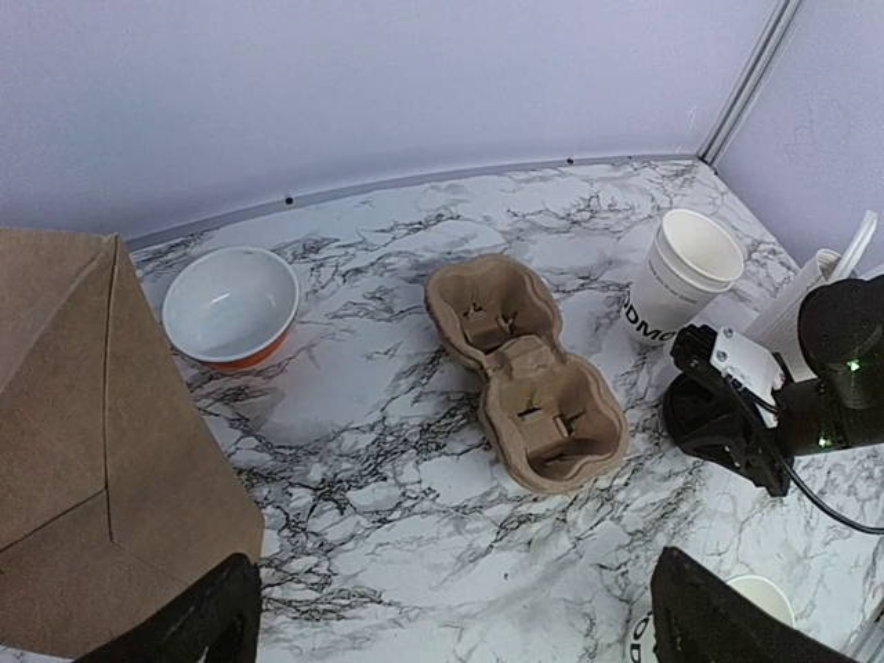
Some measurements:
To approach the brown two-cup cardboard carrier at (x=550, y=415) from its side facing toward the gripper, should you come in from the left or right, in the camera's view?

left

Seen from the wrist camera, if a straight sideways move brings the gripper against the brown two-cup cardboard carrier, which side of the brown two-cup cardboard carrier, left or right, stays untouched?

right

